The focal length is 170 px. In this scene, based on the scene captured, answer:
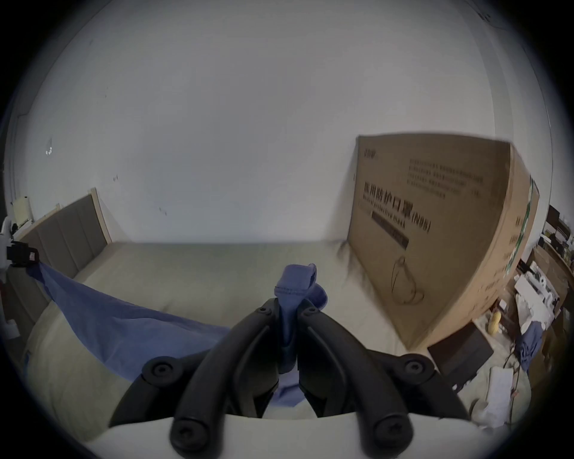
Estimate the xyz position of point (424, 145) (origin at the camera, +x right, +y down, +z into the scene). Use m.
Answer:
(0.311, -0.189, 0.269)

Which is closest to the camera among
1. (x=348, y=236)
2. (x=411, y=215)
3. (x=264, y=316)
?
(x=264, y=316)

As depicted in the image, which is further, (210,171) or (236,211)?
(236,211)

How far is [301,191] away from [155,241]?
2.719 ft

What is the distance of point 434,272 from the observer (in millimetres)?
264

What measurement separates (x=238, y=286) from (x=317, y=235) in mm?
450

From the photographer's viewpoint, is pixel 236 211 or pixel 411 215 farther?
pixel 236 211

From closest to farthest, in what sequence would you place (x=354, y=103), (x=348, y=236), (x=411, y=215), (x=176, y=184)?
1. (x=411, y=215)
2. (x=354, y=103)
3. (x=176, y=184)
4. (x=348, y=236)

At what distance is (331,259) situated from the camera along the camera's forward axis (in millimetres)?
665

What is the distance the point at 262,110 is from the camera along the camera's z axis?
556 mm

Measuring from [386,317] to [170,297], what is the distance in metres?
0.669

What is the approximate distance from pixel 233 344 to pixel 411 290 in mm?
441

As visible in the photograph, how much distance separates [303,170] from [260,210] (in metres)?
0.254

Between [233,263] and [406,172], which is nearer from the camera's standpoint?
[406,172]

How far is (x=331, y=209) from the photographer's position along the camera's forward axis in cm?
75.7

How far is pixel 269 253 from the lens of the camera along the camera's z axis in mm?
700

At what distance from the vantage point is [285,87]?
0.513 metres

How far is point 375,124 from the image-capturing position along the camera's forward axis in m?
0.581

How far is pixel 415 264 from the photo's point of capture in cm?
33.0

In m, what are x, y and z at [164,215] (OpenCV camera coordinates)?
(-0.619, -0.071, 0.721)

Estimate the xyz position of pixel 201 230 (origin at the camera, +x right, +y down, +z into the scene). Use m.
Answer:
(-0.418, 0.005, 0.768)

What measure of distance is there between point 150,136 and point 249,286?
0.803 metres

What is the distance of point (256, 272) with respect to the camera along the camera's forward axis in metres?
0.590
